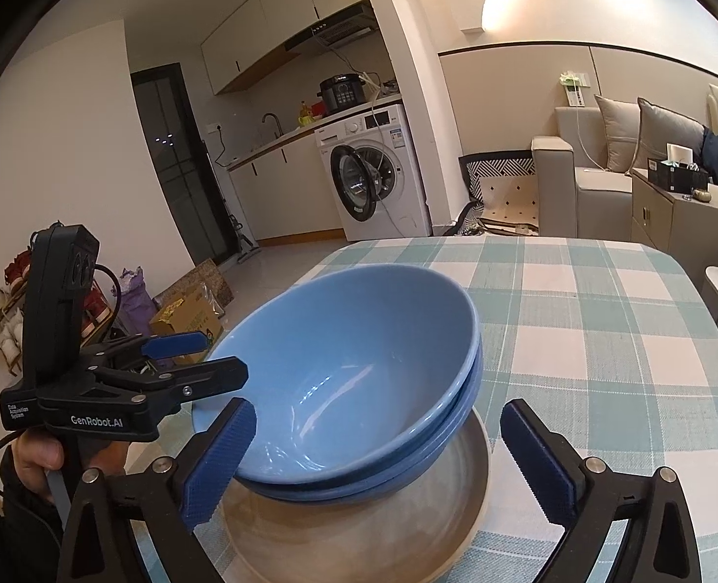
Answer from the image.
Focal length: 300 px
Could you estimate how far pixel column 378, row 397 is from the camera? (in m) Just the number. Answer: 0.19
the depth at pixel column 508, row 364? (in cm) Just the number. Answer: 25
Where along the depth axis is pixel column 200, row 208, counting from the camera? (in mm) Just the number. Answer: 2329
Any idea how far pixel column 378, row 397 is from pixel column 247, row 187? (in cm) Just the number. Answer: 267
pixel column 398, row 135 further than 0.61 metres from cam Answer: yes
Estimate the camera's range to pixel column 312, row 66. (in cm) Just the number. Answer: 196
